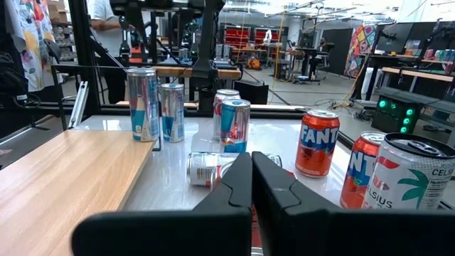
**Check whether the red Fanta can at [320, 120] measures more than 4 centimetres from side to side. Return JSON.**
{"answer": true}

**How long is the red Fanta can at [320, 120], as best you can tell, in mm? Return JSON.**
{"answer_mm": 124}

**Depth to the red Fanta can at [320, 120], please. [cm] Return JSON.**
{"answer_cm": 41}

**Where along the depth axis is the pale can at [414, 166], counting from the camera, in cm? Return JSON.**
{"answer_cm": 20}

